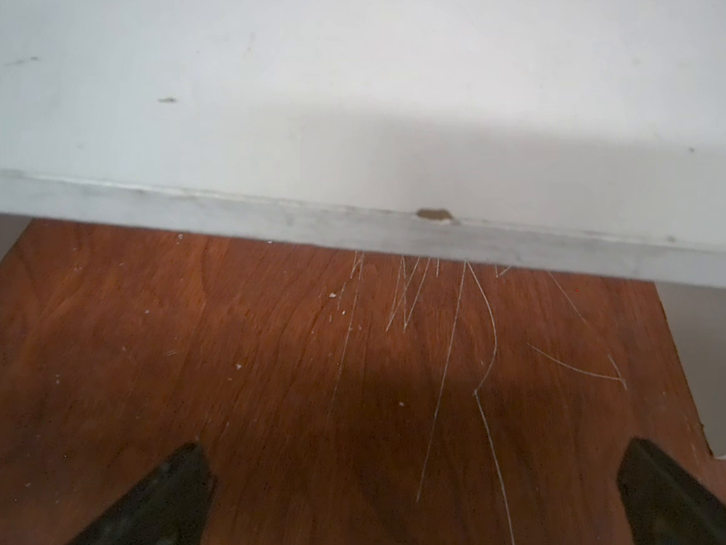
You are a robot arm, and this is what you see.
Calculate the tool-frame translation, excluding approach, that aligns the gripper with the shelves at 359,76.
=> The gripper should go 1.4cm to the left and 7.5cm up.
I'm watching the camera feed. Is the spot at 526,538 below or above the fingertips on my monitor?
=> The spot at 526,538 appears below the fingertips in the photo.
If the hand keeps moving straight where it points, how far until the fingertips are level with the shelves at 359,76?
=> Roughly 2.9cm.
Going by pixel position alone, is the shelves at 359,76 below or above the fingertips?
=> In the 2D image, the shelves at 359,76 is above the fingertips.
